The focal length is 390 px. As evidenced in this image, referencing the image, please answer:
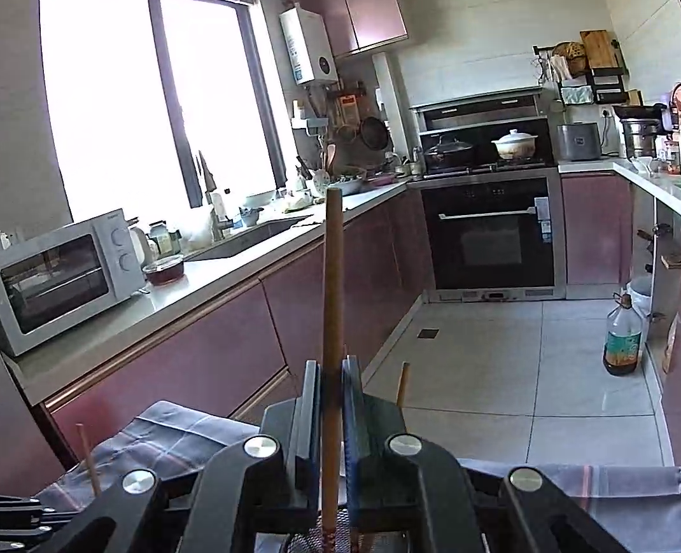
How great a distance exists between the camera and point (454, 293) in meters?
2.404

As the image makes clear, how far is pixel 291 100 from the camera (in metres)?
2.260

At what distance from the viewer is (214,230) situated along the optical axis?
1627 mm

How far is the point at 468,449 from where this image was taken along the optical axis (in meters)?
1.259

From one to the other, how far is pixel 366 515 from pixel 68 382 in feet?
2.661

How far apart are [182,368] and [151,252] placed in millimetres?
539

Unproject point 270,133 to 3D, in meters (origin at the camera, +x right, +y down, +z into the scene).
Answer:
(-0.431, -0.891, 2.301)

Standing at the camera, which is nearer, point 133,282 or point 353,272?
point 133,282

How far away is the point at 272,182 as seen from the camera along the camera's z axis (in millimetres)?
2373

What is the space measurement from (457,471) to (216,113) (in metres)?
2.201

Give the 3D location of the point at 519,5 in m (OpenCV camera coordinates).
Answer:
(1.220, -1.813, 1.951)

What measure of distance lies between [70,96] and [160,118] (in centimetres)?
49.1

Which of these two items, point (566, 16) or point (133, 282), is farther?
point (566, 16)

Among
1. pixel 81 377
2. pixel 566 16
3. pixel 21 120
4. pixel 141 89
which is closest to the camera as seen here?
pixel 81 377

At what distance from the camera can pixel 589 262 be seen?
6.296ft

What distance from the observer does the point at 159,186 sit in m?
1.612

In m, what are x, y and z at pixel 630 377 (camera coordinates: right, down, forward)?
(1.245, 0.430, 1.294)

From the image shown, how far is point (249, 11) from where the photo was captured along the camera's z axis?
2.056 metres

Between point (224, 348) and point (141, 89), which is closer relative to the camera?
point (224, 348)

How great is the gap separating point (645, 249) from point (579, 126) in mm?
776

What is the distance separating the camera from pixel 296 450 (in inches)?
3.19

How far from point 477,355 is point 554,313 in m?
0.585

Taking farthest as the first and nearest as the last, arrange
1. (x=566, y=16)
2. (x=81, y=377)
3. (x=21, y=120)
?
(x=566, y=16) → (x=21, y=120) → (x=81, y=377)
